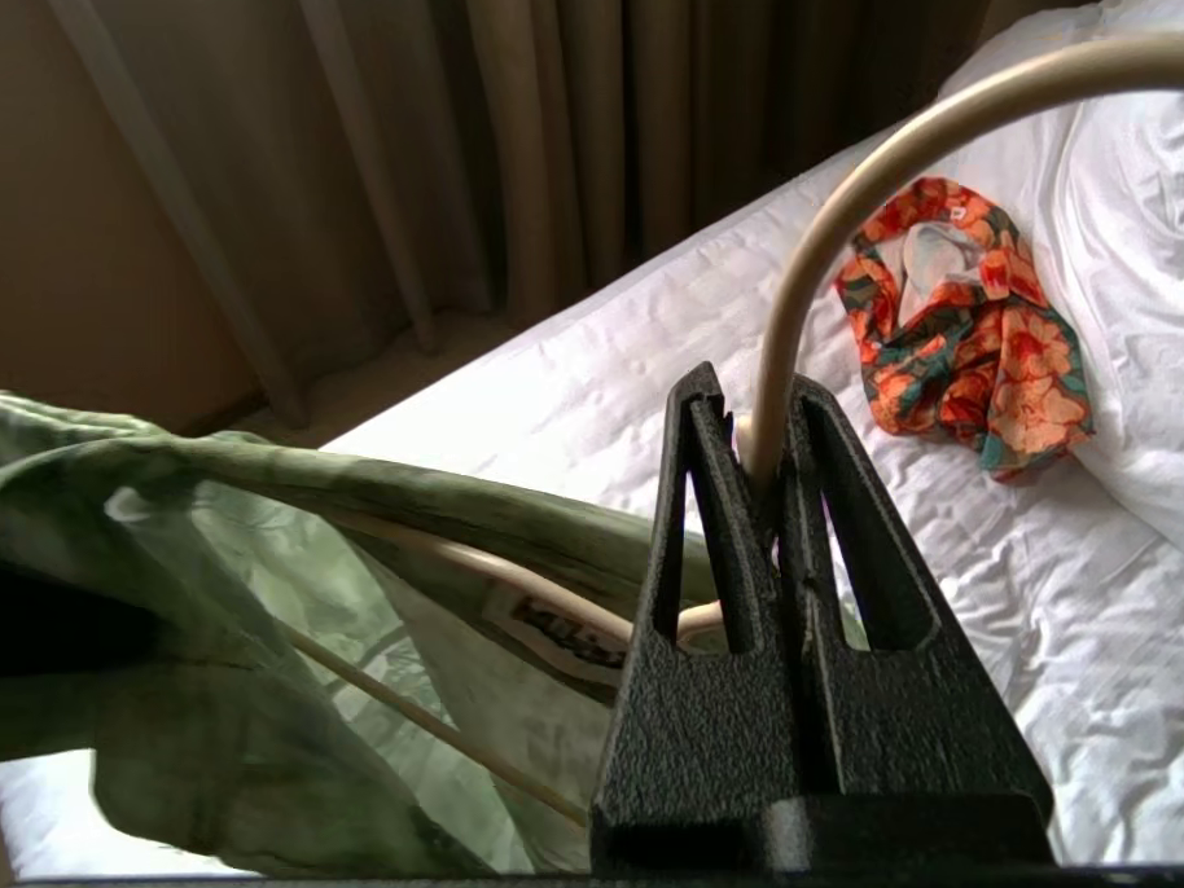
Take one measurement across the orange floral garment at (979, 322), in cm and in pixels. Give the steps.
Actual size: about 23.0 cm
Edge pixels: (864, 382), (1042, 291)
Size in pixels = sqrt((1042 - 864)^2 + (382 - 291)^2) = 200 px
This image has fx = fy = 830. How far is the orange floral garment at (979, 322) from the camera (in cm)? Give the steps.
Distance from the camera = focal length * actual size / size in pixels = 830 * 23.0 / 200 = 95.5 cm
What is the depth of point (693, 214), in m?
1.96
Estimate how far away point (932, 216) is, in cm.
112.9
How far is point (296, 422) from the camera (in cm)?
189.0
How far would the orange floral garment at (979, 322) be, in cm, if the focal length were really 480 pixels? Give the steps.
Distance from the camera = focal length * actual size / size in pixels = 480 * 23.0 / 200 = 55.2 cm
